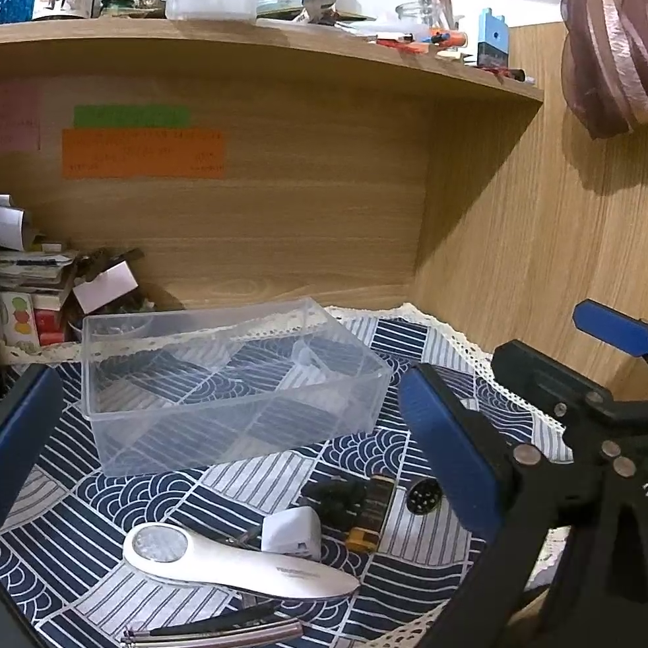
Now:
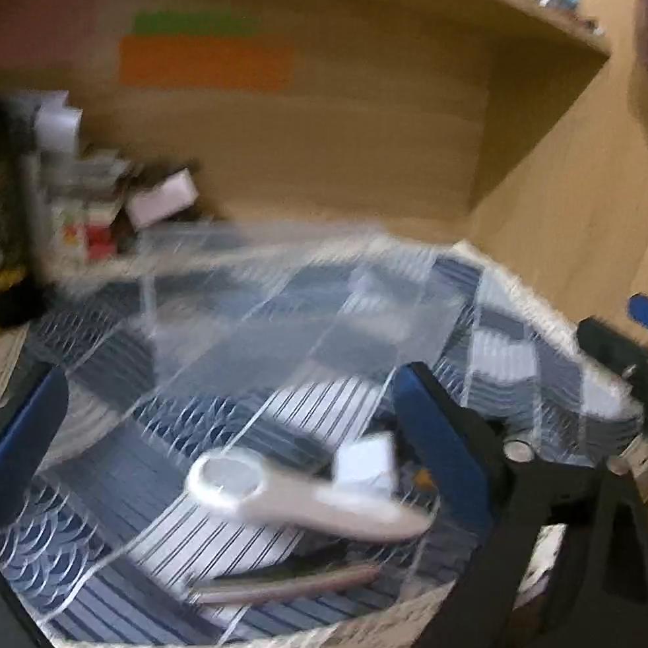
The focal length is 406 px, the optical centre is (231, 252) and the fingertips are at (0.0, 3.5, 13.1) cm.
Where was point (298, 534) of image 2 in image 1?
[228, 595]
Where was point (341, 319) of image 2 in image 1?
[279, 393]
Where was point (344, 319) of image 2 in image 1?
[282, 394]
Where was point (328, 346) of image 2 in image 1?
[265, 421]
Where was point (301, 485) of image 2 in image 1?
[226, 553]
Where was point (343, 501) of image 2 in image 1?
[271, 565]
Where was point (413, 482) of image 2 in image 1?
[341, 546]
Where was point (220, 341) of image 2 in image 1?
[161, 420]
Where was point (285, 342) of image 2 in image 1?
[224, 418]
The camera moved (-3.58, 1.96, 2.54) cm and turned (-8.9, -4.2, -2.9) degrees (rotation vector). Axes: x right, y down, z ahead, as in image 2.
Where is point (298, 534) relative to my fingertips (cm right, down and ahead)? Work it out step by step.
Match in image 1: (228, 595)
Lens distortion: too large to triangulate
Estimated depth ≈ 19.4 cm
Right of the camera ≈ 4.0 cm
Down from the camera ≈ 16.6 cm
Offset = (right, down, depth) − fingertips = (4.0, 16.6, 19.4) − (0.0, 3.5, 13.1) = (4.0, 13.1, 6.3) cm
Between the fingers? no
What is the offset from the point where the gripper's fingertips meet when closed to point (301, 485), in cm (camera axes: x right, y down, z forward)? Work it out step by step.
Match in image 1: (226, 553)
Lens distortion: too large to triangulate
Estimated depth ≈ 19.5 cm
Right of the camera ≈ 3.9 cm
Down from the camera ≈ 12.9 cm
Offset = (right, down, depth) − fingertips = (3.9, 12.9, 19.5) − (0.0, 3.5, 13.1) = (3.9, 9.4, 6.4) cm
Between the fingers? no
